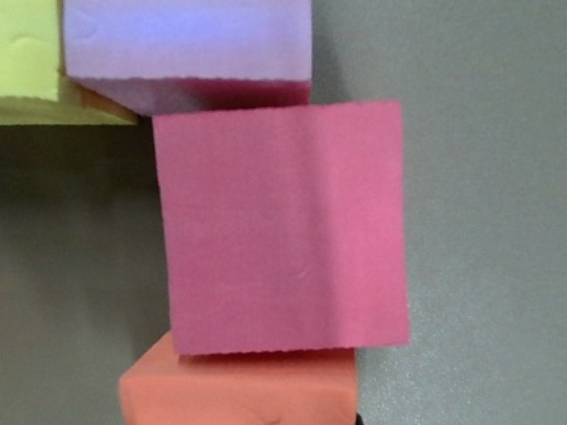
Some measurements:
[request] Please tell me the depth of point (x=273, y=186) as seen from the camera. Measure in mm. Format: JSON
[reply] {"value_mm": 123}
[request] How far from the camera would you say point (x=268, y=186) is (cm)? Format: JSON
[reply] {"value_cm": 12.3}
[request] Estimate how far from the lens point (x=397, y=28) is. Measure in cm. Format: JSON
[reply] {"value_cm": 18.0}
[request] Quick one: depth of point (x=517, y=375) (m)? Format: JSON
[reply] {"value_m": 0.183}
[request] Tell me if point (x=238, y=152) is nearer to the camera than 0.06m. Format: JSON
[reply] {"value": false}
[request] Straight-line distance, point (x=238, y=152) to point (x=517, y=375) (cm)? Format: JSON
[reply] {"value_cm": 13.6}
